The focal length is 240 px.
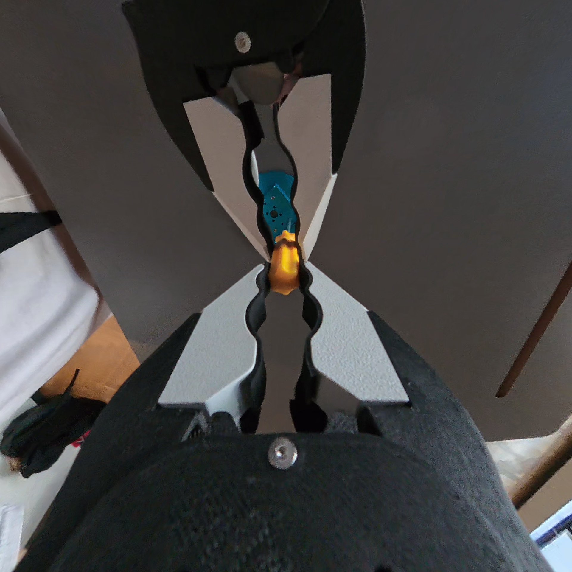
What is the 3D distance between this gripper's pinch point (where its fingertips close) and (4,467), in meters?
3.02

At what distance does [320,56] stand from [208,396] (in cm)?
13.0

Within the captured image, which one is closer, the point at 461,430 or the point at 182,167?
the point at 461,430

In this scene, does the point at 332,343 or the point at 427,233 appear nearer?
the point at 332,343

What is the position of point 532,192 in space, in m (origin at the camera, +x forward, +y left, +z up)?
(0.256, -0.263, 0.099)

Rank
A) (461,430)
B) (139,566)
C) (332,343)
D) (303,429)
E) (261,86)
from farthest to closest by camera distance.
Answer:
(303,429), (261,86), (332,343), (461,430), (139,566)

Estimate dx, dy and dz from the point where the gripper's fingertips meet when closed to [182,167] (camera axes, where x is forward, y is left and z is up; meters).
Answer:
(0.077, 0.098, 0.100)

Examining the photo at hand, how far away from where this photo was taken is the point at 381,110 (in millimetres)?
215

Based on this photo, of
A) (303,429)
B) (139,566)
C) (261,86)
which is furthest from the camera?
(303,429)

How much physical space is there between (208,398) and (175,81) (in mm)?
128

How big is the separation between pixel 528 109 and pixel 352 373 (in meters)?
0.31

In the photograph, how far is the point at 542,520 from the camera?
3.34 metres

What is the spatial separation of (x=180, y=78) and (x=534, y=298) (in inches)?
18.02

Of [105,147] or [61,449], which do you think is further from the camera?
[61,449]

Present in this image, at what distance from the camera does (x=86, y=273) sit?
0.948 feet

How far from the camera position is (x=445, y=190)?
251 mm

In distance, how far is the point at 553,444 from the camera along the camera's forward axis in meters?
2.89

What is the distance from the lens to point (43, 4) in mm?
174

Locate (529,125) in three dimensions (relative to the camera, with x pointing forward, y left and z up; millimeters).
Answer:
(225, -228, 150)

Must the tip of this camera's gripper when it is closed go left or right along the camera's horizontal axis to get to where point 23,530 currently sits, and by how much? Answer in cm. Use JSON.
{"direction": "left", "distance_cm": 205.3}

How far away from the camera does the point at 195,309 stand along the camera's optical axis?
311mm

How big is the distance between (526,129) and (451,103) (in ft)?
0.27

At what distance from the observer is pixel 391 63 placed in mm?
199

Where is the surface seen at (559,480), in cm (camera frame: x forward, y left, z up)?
(310.2, -353.7, -250.9)

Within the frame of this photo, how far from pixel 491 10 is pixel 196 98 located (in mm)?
249

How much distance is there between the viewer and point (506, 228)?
0.903ft

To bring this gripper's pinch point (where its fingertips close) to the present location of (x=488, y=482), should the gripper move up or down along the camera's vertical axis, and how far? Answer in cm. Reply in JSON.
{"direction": "down", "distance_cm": 5.3}
